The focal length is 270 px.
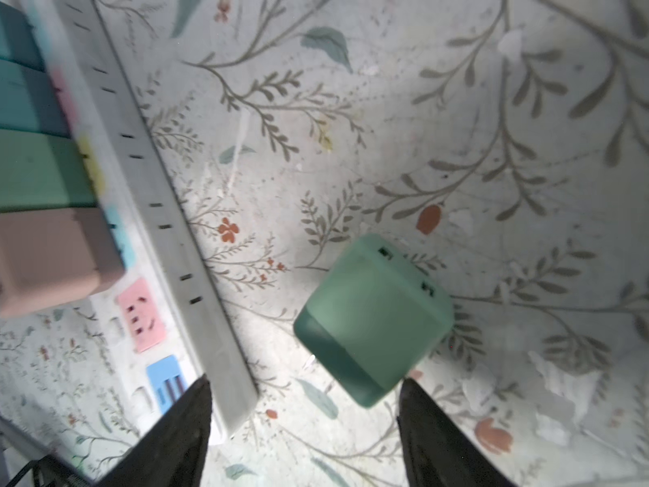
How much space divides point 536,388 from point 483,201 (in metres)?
0.06

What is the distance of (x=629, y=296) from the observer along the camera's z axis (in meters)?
0.09

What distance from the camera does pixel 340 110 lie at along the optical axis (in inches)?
4.45

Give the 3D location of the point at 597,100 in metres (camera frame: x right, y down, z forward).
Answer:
(0.078, -0.038, 0.083)

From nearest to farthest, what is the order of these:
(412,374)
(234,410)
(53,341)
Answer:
(412,374) → (234,410) → (53,341)

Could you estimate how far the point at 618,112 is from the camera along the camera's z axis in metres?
0.08

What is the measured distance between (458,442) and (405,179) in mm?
78

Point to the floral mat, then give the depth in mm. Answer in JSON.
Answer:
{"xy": [521, 190], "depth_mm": 94}

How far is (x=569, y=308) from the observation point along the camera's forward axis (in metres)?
0.09

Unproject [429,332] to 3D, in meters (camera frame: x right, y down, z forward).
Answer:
(0.032, 0.026, 0.089)

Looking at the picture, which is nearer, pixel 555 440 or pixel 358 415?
pixel 555 440

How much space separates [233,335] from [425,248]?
0.12 m

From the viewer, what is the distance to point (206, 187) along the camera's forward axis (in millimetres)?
151

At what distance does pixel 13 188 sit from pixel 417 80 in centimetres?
18.2

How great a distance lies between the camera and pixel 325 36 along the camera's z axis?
0.11 meters

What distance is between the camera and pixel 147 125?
16.3 cm

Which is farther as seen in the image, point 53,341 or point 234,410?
point 53,341

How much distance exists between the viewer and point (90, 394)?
0.26m
